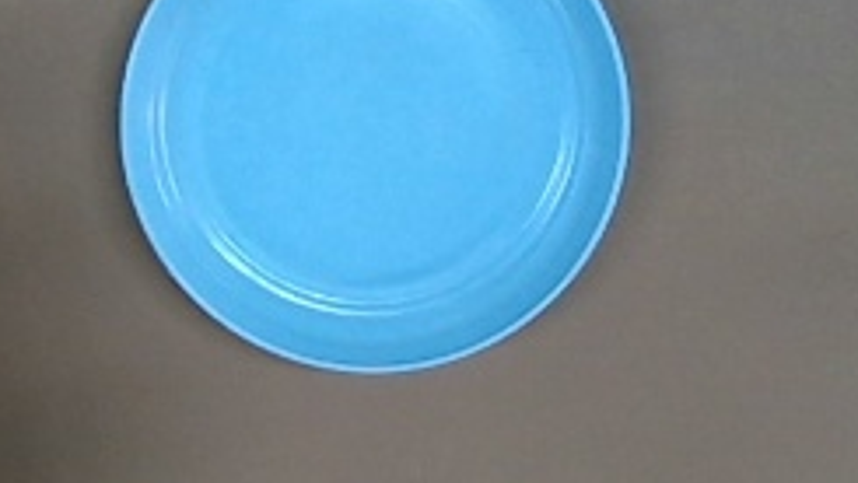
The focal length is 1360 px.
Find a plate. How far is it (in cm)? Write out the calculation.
Position in the image: (379, 96)
Edge pixels: (124, 122), (628, 122)
Span in pixels = 628 - 124 = 504 px
True span: about 19.9 cm
Depth = focal length * true span / span in pixels = 1360 * 19.9 / 504 = 53.7 cm
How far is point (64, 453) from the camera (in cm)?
57.2
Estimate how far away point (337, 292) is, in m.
0.555
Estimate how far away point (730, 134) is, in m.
0.555
